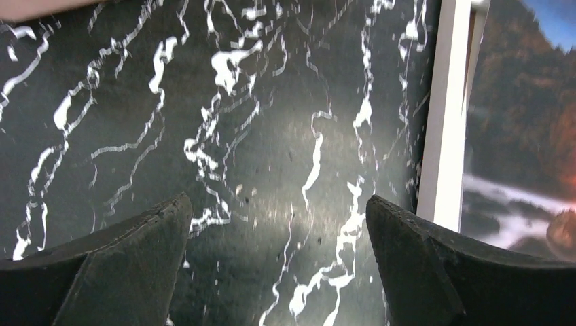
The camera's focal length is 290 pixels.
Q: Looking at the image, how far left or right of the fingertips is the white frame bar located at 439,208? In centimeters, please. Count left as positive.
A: -12.0
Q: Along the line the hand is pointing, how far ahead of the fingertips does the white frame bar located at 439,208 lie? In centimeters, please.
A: 3.3
